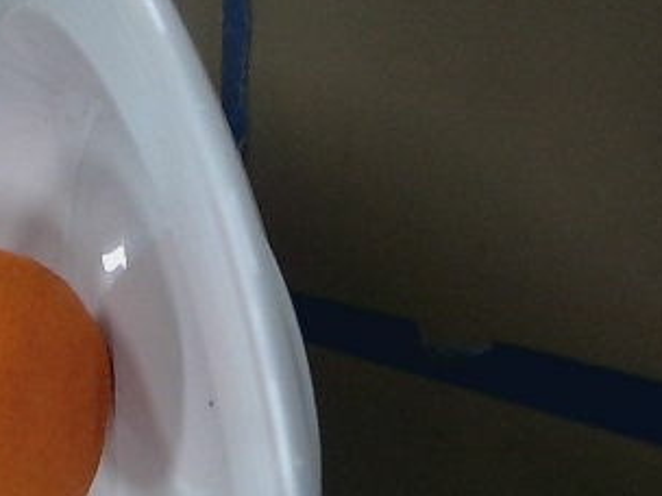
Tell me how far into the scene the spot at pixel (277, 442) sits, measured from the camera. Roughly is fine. 11 cm
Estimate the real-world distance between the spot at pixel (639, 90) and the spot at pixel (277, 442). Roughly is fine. 8 cm
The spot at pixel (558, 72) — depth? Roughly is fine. 16 cm
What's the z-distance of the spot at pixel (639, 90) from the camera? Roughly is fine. 15 cm
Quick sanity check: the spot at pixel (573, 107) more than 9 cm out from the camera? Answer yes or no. yes
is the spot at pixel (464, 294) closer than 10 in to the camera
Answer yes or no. yes
